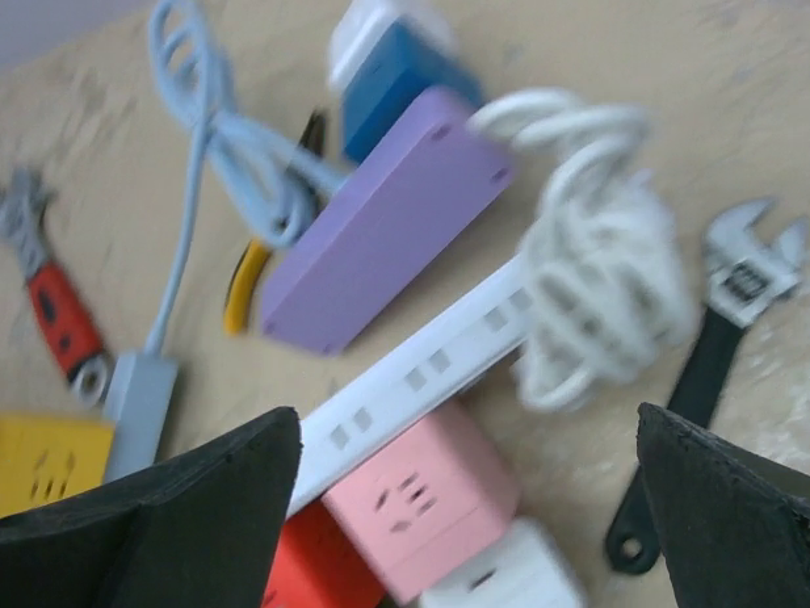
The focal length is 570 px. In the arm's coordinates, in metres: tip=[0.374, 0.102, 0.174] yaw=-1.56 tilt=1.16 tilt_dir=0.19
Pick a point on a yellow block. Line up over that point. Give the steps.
Yellow block: pixel (42, 452)
Spot straight below the gripper: (578, 462)
Offset right in the image ≈ -0.271 m
Offset up in the image ≈ 0.005 m
Image right, in the arm's axes = (cos(yaw), sin(yaw)) = (cos(-1.56), sin(-1.56)) = (0.011, -1.000)
Image up, in the arm's axes = (-sin(yaw), cos(yaw)) = (1.000, 0.011)
Move = offset right · image right + offset up · image up = -0.271 · (0.011, -1.000) + 0.005 · (1.000, 0.011) = (0.002, 0.271) m
New position = tip + move = (0.374, 0.102) + (0.002, 0.271) = (0.376, 0.373) m
Distance to move = √(0.002² + 0.271²) = 0.271 m
Lined up before moving (within 0.02 m)? 0.271 ≥ 0.02, so no
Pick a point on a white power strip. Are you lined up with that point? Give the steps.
White power strip: pixel (475, 331)
Spot straight below the gripper: (578, 462)
Offset right in the image ≈ -0.023 m
Offset up in the image ≈ 0.047 m
Image right, in the arm's axes = (cos(yaw), sin(yaw)) = (cos(-1.56), sin(-1.56)) = (0.011, -1.000)
Image up, in the arm's axes = (-sin(yaw), cos(yaw)) = (1.000, 0.011)
Move = offset right · image right + offset up · image up = -0.023 · (0.011, -1.000) + 0.047 · (1.000, 0.011) = (0.047, 0.024) m
New position = tip + move = (0.374, 0.102) + (0.047, 0.024) = (0.421, 0.126) m
Distance to move = √(0.047² + 0.024²) = 0.053 m
Lined up (within 0.02 m)? 0.053 ≥ 0.02, so no
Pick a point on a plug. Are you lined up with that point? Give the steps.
Plug: pixel (426, 504)
Spot straight below the gripper: (578, 462)
Offset right in the image ≈ -0.052 m
Offset up in the image ≈ -0.020 m
Image right, in the arm's axes = (cos(yaw), sin(yaw)) = (cos(-1.56), sin(-1.56)) = (0.011, -1.000)
Image up, in the arm's axes = (-sin(yaw), cos(yaw)) = (1.000, 0.011)
Move = offset right · image right + offset up · image up = -0.052 · (0.011, -1.000) + (-0.020) · (1.000, 0.011) = (-0.021, 0.052) m
New position = tip + move = (0.374, 0.102) + (-0.021, 0.052) = (0.353, 0.154) m
Distance to move = √((-0.021)² + 0.052²) = 0.056 m
Lined up (within 0.02 m)? 0.056 ≥ 0.02, so no
